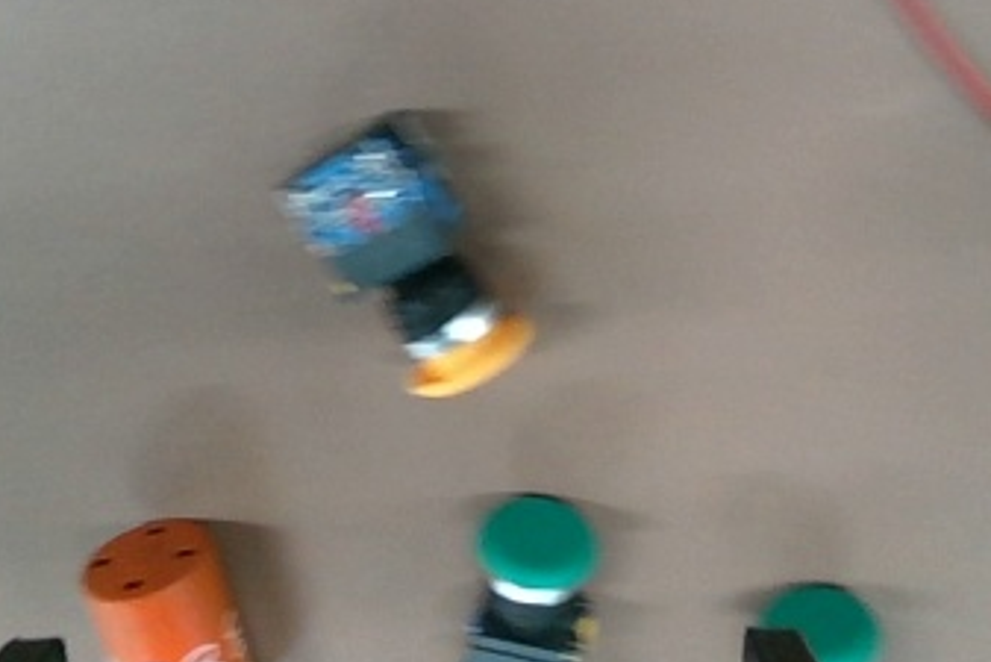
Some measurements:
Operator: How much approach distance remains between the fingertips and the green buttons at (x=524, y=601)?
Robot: 19.4 centimeters
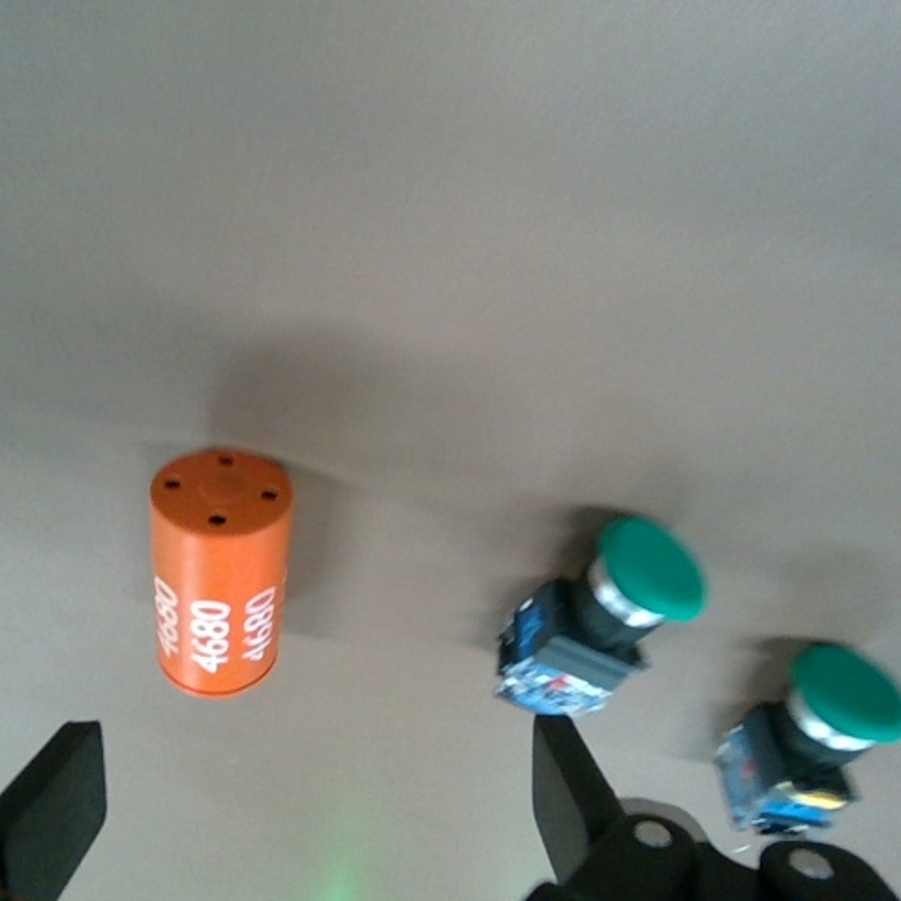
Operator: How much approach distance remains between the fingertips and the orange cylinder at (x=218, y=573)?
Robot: 6.7 centimeters
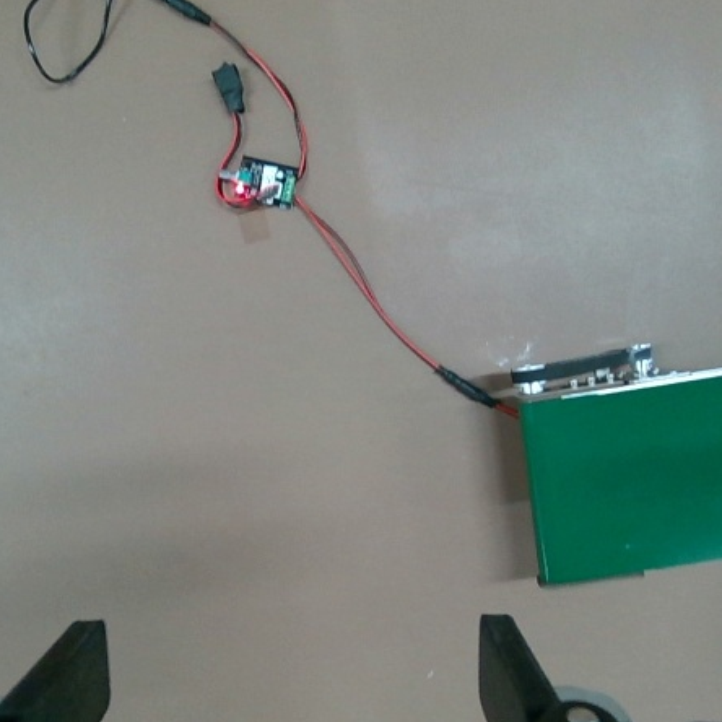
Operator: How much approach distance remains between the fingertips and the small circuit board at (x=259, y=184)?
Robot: 38.6 centimeters
